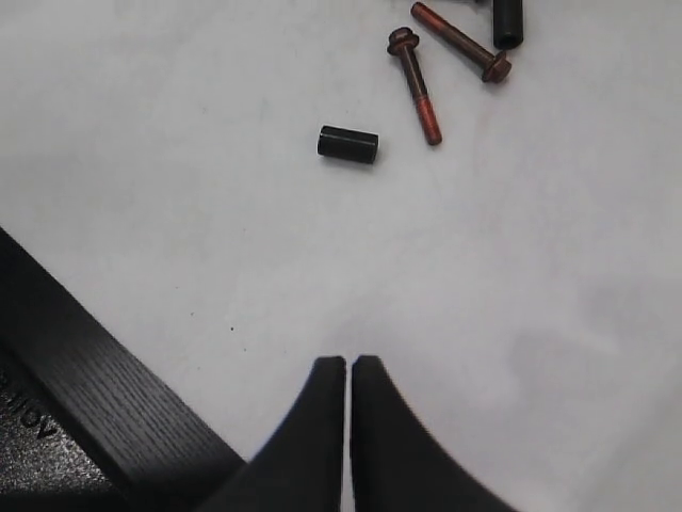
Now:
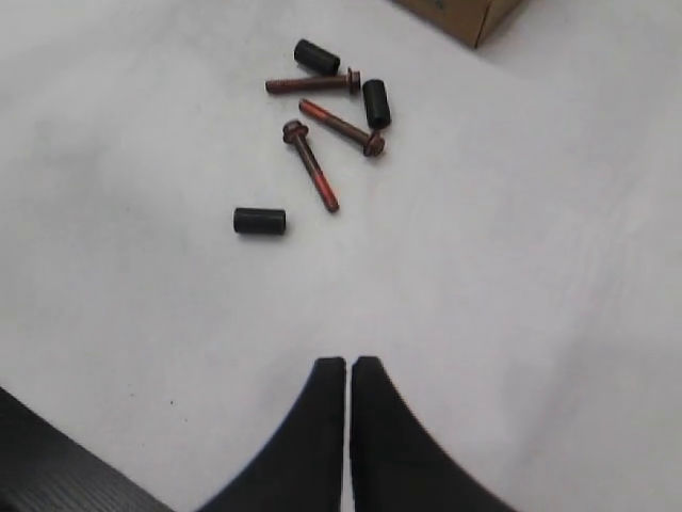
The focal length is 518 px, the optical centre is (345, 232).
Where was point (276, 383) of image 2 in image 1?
[344, 329]
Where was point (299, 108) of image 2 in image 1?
[412, 12]
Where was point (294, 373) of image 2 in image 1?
[365, 322]
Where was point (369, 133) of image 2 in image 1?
[493, 54]
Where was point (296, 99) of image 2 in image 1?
[410, 2]
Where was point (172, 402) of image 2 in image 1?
[232, 329]
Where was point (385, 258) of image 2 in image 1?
[488, 209]
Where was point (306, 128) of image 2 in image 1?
[416, 38]
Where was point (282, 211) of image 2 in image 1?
[375, 137]
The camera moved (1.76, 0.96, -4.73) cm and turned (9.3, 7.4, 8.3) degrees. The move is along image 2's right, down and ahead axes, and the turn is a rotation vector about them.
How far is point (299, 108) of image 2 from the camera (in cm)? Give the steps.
In image 1: (412, 12)
Lens distortion: small
Corrected for the turn = (412, 12) rotated by (-9.3, -7.4, -8.3) degrees = (318, 104)
Parallax in x = 318 - 299 = 19 px
Pixels from centre = 318 - 345 = -27 px
Depth = (focal length * move right - pixels from centre * move ahead) / parallax = (518 * 1.76 - (-27) * (-4.73)) / 19 = (911.68 - 127.71) / 19 = 783.97 / 19 = 41.3 cm
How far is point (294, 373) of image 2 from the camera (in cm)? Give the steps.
In image 1: (365, 322)
Lens distortion: small
Corrected for the turn = (365, 322) rotated by (-9.3, -7.4, -8.3) degrees = (317, 413)
Parallax in y = 413 - 373 = 40 px
Pixels from centre = 413 - 232 = 181 px
Depth = (focal length * move down - pixels from centre * move ahead) / parallax = (518 * 0.96 - 181 * (-4.73)) / 40 = (497.28 - (-856.13)) / 40 = 1353.41 / 40 = 33.8 cm
